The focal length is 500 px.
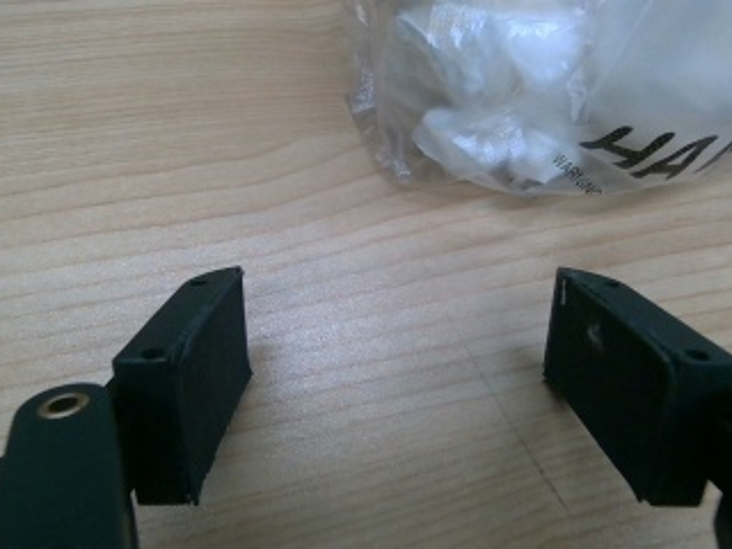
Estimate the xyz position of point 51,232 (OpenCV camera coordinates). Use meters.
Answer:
(-0.079, -0.011, 0.122)

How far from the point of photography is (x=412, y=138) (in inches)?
4.65

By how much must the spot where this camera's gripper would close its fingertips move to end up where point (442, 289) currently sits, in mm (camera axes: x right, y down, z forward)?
(12, -4, 3)

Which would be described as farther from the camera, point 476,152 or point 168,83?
point 168,83

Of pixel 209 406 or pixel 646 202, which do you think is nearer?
pixel 209 406

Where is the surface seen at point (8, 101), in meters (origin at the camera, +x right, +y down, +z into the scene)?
(-0.108, -0.052, 0.145)

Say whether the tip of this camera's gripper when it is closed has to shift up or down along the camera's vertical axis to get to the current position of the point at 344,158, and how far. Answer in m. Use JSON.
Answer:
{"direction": "up", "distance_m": 0.039}

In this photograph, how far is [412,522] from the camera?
0.092 metres

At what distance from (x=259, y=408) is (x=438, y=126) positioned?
73mm

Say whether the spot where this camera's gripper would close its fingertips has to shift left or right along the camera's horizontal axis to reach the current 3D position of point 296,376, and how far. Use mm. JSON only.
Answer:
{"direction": "left", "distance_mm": 20}

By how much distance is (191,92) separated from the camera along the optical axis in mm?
148

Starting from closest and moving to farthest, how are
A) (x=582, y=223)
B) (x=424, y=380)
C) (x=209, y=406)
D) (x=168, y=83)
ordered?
(x=209, y=406), (x=424, y=380), (x=582, y=223), (x=168, y=83)

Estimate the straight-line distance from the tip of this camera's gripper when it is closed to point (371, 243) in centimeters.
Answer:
1.8

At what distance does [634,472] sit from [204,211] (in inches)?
4.19

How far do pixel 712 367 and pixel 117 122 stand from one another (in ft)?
0.493

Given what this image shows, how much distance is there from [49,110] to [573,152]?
0.144m

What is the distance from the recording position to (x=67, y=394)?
0.203 feet

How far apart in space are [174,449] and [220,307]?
0.022 m

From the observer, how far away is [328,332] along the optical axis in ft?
0.363

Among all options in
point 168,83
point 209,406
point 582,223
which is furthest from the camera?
point 168,83

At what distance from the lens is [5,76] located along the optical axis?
0.150m

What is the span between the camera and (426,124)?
114mm

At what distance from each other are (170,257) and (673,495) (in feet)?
0.356

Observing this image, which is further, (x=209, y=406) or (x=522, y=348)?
(x=522, y=348)

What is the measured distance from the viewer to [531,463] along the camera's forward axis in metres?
0.098

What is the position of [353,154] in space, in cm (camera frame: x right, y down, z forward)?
(-0.4, -3.3, 13.8)

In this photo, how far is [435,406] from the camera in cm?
10.3
